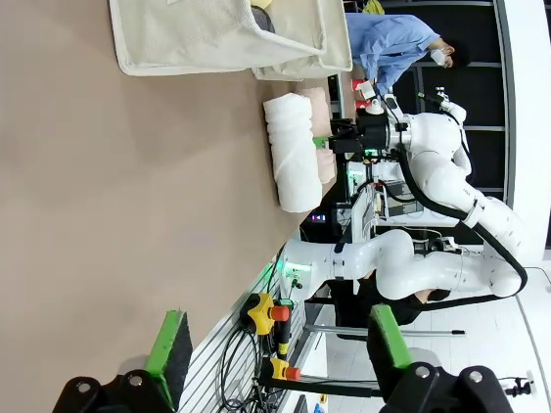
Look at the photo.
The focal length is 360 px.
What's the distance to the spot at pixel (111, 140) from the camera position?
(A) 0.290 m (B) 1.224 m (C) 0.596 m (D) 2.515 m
(A)

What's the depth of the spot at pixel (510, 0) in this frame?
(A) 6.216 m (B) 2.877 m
(B)

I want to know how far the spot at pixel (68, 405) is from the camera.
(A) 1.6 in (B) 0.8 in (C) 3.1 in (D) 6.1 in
(C)

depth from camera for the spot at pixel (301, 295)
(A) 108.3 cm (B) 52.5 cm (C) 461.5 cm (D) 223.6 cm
(A)

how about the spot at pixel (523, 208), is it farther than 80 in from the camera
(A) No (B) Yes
(B)

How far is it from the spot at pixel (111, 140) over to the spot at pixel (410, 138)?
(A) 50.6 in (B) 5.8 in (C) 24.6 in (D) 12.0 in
(C)

